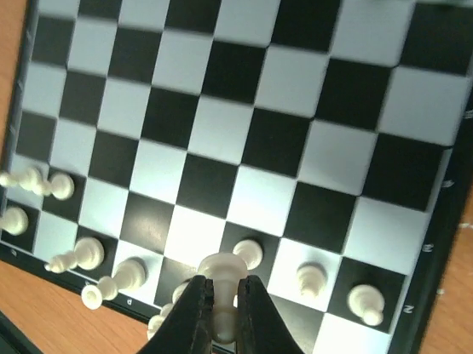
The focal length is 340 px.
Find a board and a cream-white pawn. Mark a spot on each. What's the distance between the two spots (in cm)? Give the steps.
Board: pixel (297, 113), depth ~ 17.1 cm
Cream-white pawn: pixel (129, 276), depth ~ 19.1 cm
Gap in the image plane ~ 12.9 cm
Depth gap = 19.1 - 17.1 = 2.0 cm
Distance = sqrt(gap in the image plane**2 + depth gap**2) = sqrt(12.9**2 + 2.0**2) = 13.1 cm
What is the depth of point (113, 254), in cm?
20.6
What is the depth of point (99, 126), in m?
0.206
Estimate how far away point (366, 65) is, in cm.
16.1
